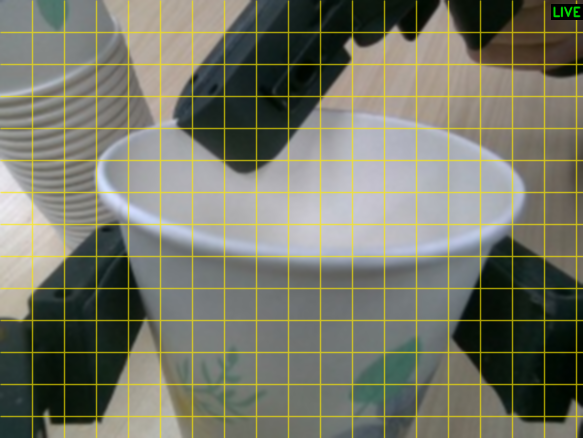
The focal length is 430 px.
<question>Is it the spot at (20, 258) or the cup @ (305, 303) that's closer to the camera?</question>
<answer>cup @ (305, 303)</answer>
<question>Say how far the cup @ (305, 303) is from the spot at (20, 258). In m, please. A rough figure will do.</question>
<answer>0.23</answer>
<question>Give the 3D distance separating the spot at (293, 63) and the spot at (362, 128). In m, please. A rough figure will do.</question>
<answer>0.02</answer>
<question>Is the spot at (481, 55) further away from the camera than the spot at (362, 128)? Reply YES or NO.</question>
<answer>YES</answer>
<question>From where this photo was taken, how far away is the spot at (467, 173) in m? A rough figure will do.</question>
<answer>0.08</answer>
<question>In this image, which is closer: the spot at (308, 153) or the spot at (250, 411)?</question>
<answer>spot at (250, 411)</answer>
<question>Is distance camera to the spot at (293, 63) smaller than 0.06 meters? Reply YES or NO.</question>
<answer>NO</answer>
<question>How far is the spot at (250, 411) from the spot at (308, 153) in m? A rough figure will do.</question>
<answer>0.06</answer>
